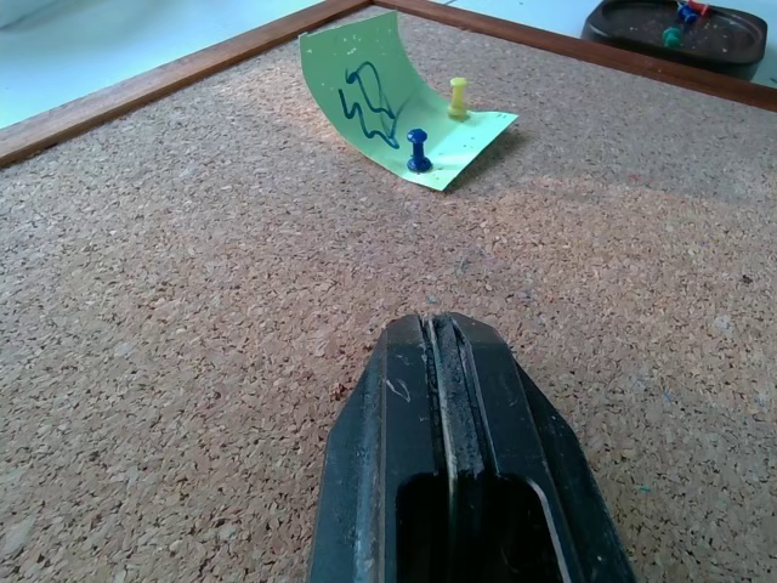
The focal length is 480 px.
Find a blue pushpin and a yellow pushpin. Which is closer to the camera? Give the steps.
Blue pushpin: pixel (419, 151), depth ≈ 15.3 cm
Yellow pushpin: pixel (458, 96), depth ≈ 17.9 cm
Compare the depths: 15.3 < 17.9
Closer: blue pushpin
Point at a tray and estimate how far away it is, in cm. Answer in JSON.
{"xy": [631, 27], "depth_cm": 25.6}
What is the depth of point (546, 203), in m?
0.148
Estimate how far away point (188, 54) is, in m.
0.208
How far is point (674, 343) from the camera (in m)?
0.113
